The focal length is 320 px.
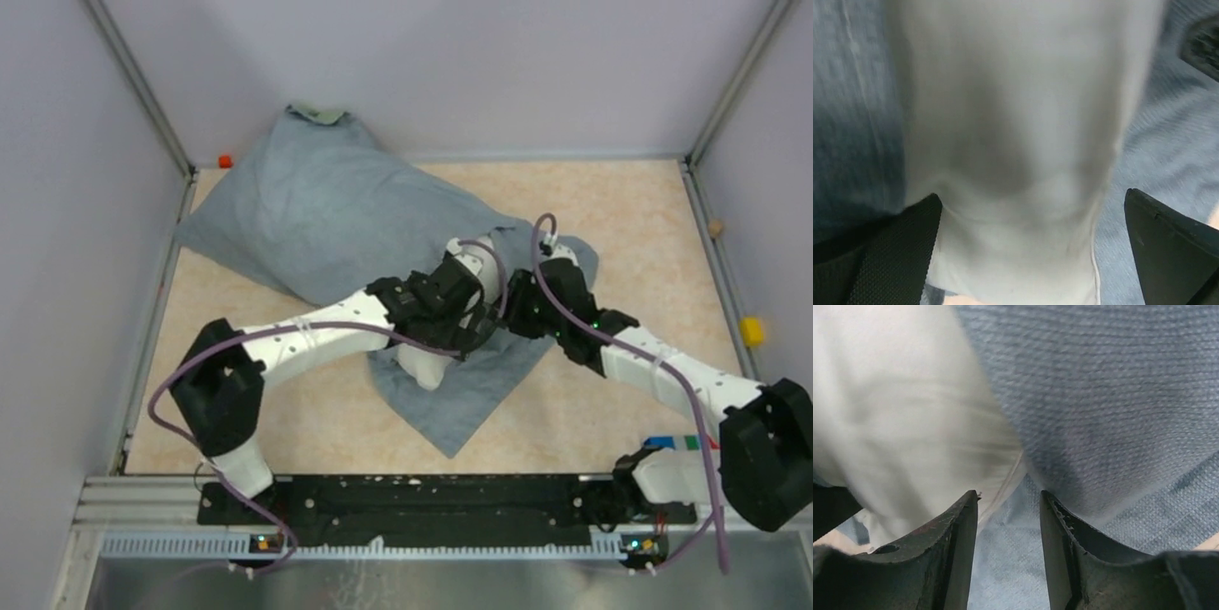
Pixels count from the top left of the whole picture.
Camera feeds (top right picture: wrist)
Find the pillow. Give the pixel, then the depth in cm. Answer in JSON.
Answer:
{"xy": [1023, 111], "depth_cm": 17.4}

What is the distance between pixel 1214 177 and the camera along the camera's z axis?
228 mm

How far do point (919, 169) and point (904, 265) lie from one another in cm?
6.3

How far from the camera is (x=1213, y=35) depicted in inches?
3.76

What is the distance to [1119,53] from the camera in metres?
0.184

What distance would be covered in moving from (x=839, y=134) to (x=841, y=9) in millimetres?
39

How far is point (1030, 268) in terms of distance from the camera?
0.200 metres

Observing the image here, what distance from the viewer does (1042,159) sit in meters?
0.186

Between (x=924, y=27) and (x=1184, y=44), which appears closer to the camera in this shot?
(x=1184, y=44)

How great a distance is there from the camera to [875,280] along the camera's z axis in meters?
0.090

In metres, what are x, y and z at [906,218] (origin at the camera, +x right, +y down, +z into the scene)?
(-0.038, 0.023, 0.111)

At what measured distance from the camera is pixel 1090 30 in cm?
17.0

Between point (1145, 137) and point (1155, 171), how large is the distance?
2.7 centimetres

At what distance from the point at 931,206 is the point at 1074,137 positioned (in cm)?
9.4

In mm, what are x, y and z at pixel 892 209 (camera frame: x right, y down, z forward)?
(-46, 21, 120)

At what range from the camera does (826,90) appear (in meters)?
0.103
